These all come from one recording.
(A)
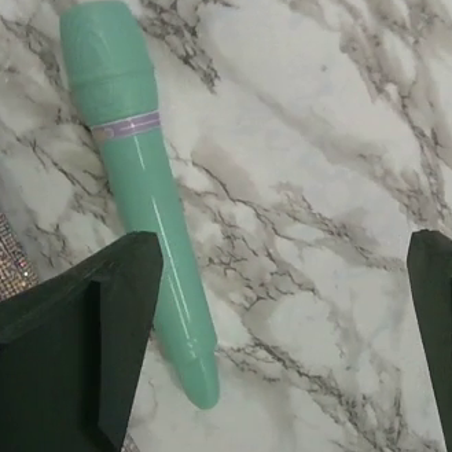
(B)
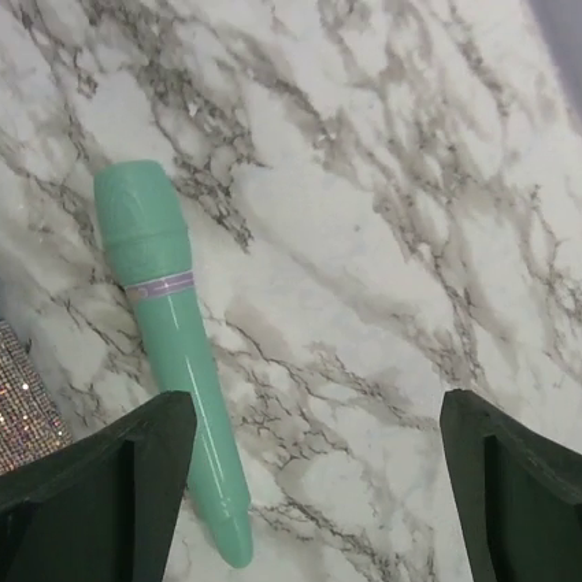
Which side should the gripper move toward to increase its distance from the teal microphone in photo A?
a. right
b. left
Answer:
a. right
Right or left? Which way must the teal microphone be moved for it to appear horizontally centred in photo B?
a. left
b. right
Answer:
b. right
